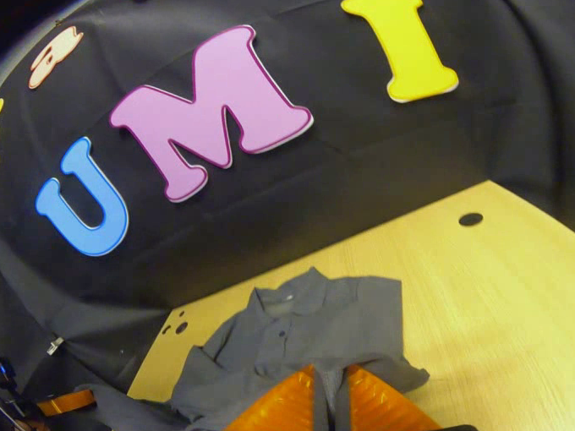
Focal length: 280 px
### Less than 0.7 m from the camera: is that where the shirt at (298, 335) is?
yes

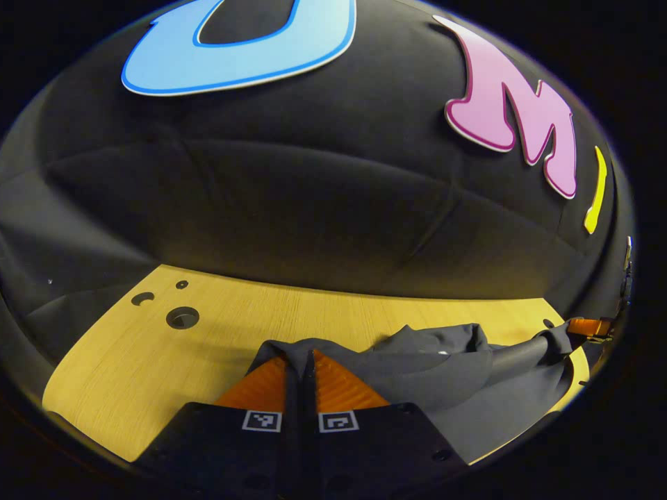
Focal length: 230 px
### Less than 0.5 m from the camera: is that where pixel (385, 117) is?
yes

